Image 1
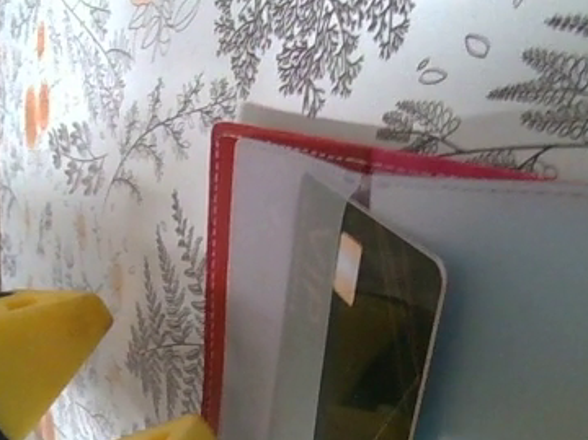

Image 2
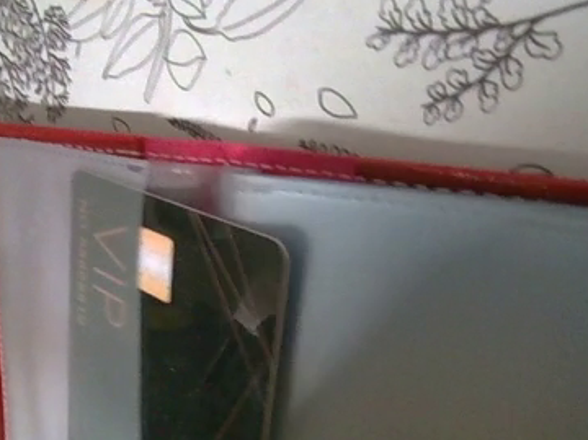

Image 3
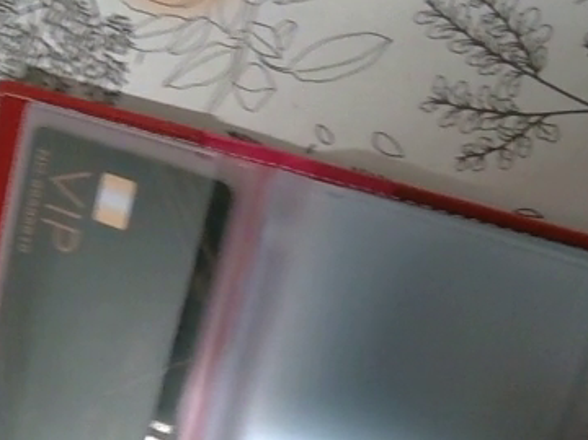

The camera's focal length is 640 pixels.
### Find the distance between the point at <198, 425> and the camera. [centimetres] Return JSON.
{"estimate_cm": 14.0}

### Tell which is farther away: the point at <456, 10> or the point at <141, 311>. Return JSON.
{"estimate": "point at <141, 311>"}

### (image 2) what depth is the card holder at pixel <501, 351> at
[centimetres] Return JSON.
{"estimate_cm": 7.7}

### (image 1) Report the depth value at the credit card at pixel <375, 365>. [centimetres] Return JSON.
{"estimate_cm": 11.5}

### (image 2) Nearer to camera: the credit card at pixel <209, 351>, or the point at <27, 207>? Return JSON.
{"estimate": "credit card at pixel <209, 351>"}

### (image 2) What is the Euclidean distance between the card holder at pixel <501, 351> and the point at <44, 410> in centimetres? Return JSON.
{"estimate_cm": 11.0}

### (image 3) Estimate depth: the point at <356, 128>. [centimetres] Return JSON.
{"estimate_cm": 13.0}

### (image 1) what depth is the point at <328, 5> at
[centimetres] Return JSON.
{"estimate_cm": 14.1}

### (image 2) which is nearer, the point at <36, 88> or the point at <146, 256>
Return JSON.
{"estimate": "point at <146, 256>"}

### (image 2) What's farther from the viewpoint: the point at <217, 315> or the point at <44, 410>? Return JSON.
{"estimate": "point at <44, 410>"}

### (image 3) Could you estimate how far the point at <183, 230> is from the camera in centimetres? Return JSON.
{"estimate_cm": 14.1}

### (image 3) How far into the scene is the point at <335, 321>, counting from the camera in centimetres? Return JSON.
{"estimate_cm": 13.0}

